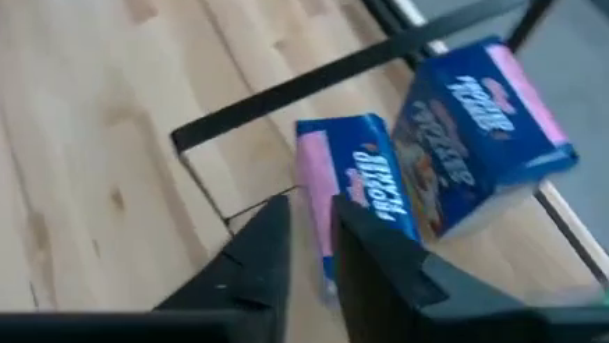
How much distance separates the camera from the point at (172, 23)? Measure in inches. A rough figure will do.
About 17 in from the camera.
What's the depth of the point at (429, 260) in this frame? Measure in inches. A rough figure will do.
3 in.
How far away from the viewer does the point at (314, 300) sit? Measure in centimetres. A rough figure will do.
The depth is 30 cm.
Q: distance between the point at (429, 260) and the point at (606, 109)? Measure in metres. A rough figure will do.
About 1.57 m apart.
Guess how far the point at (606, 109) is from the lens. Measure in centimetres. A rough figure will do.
137 cm.
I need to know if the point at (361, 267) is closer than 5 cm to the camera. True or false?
False
